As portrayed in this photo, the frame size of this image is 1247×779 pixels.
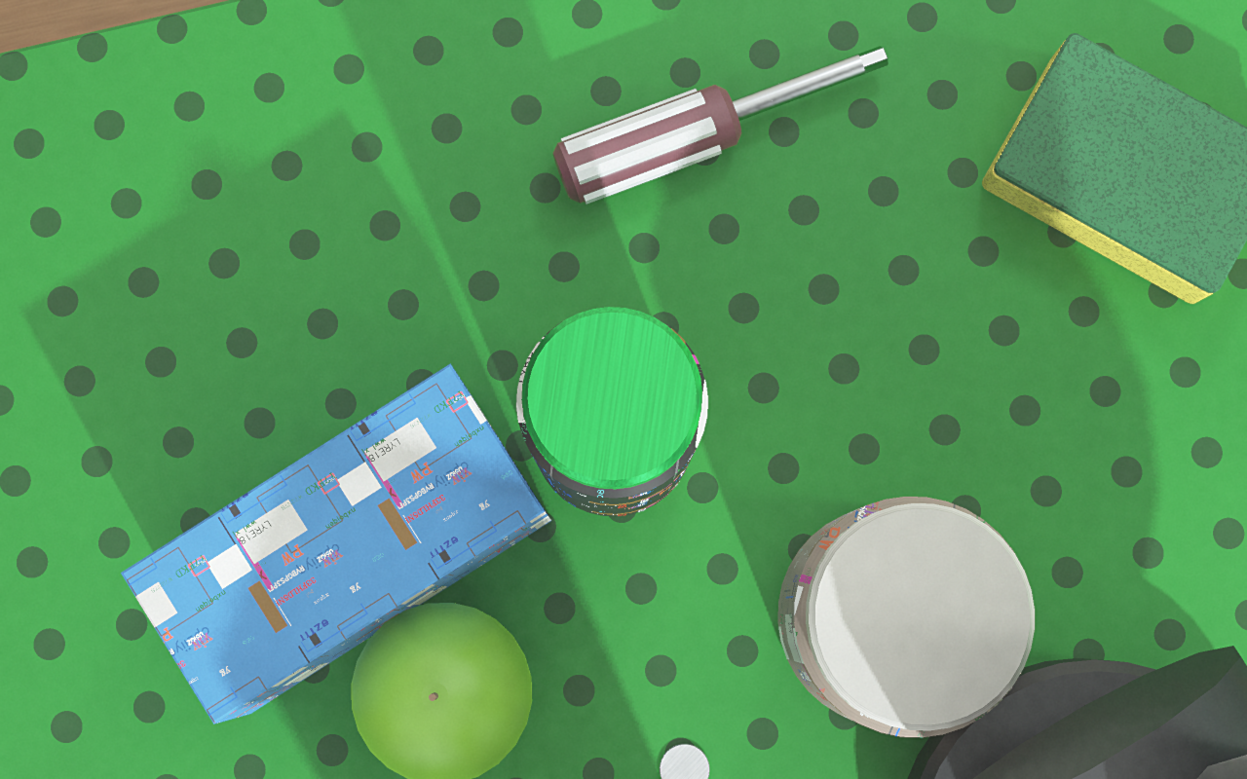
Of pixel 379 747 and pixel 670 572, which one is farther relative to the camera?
pixel 670 572

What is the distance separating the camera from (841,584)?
68.5 cm

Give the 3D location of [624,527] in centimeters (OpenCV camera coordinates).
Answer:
(0.1, 5.2, 78.5)

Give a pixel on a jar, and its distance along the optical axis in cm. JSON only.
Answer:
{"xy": [907, 616], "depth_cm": 68.4}

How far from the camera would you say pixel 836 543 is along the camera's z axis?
68.8cm

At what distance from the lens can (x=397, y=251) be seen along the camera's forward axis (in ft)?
2.61

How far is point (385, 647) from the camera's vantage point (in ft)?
2.40

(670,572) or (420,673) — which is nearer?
(420,673)

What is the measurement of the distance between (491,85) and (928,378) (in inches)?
8.00

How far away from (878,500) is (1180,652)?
0.416 ft

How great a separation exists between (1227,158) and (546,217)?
0.26 meters

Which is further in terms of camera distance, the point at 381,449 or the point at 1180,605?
the point at 1180,605

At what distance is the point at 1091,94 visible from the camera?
2.527 feet

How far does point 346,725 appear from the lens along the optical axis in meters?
0.78

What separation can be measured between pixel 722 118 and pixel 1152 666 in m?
0.26

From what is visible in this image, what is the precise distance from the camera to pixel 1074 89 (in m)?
0.77

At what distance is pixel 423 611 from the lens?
739 mm

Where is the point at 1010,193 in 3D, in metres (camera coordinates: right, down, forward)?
(0.147, -0.074, 0.784)
